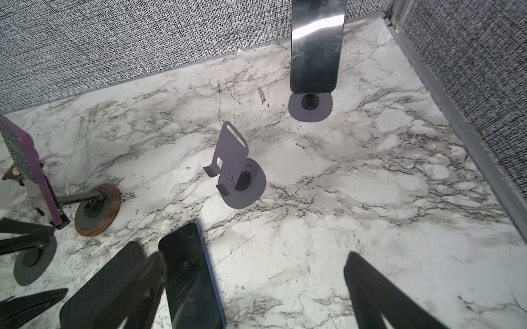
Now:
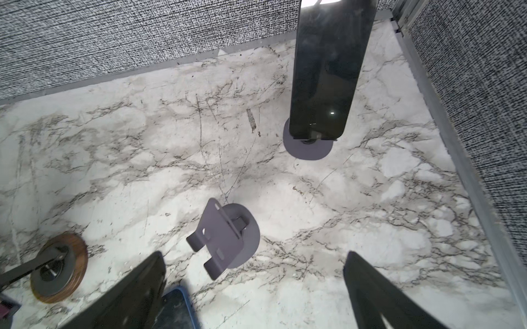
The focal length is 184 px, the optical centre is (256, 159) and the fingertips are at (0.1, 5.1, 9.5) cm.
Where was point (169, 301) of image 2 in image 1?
[184, 233]
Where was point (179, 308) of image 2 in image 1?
[192, 238]
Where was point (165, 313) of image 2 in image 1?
[180, 242]
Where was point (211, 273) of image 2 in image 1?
[221, 192]
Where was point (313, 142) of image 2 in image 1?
[314, 108]
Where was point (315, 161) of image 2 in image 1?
[316, 123]
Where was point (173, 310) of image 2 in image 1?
[187, 239]
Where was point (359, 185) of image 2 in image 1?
[356, 139]
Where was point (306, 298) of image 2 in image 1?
[307, 233]
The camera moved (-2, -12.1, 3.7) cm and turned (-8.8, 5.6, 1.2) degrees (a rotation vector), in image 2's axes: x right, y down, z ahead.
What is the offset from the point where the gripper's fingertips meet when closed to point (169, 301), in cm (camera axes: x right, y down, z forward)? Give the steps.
In image 1: (184, 233)
Lens distortion: small
Without the rotation = (184, 233) rotated by (8.8, -5.6, -1.2) degrees = (168, 206)
Shift in y = 206 − 301 = -95 px
Pixels from centre = 206 − 159 = 47 px
Depth = (focal length × move down − pixels from centre × move ahead) ÷ shift = (184 × (-12.1) − 47 × 3.7) ÷ (-95) = (-2226.4 − 173.9) ÷ (-95) = -2400.3 ÷ (-95) = 25.3 cm
Right of the camera ≈ -12.0 cm
Down from the camera ≈ 18.2 cm
Offset = (right, down, depth) − fingertips = (-12.0, 18.2, 25.3) − (0.1, 5.1, 9.5) = (-12.1, 13.1, 15.8) cm
Between the fingers? no
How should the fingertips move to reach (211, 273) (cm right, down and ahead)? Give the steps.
In image 1: (221, 192)
Lens distortion: small
Without the rotation = (221, 192) rotated by (8.8, -5.6, -1.2) degrees = (203, 165)
Shift in y = 165 − 273 = -108 px
Pixels from centre = 165 − 159 = 6 px
Depth = (focal length × move down − pixels from centre × move ahead) ÷ shift = (184 × (-12.1) − 6 × 3.7) ÷ (-108) = (-2226.4 − 22.2) ÷ (-108) = -2248.6 ÷ (-108) = 20.8 cm
Right of the camera ≈ -5.1 cm
Down from the camera ≈ 12.0 cm
Offset = (right, down, depth) − fingertips = (-5.1, 12.0, 20.8) − (0.1, 5.1, 9.5) = (-5.2, 6.9, 11.3) cm
Between the fingers? no
